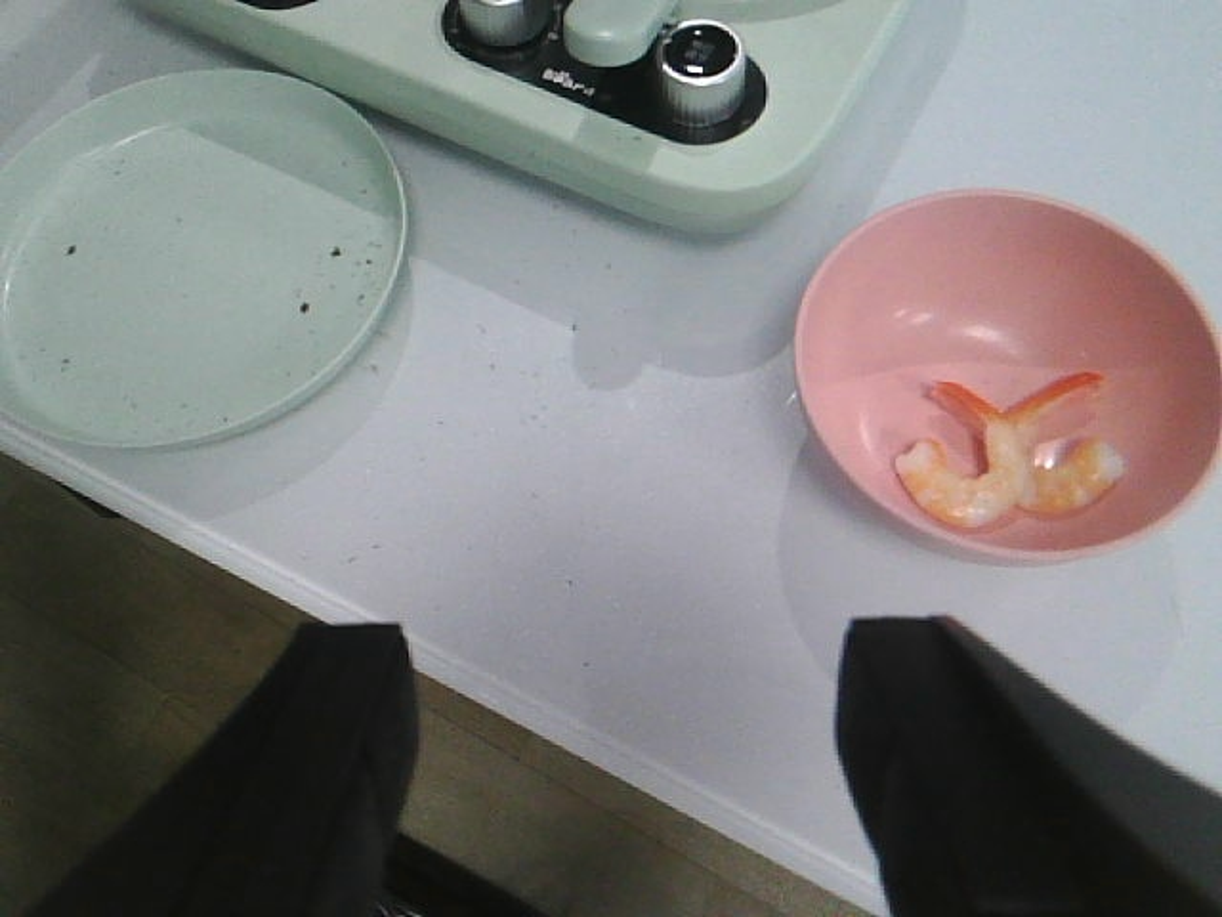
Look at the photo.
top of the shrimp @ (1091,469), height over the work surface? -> about 2.7 cm
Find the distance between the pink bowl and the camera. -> about 35.0 cm
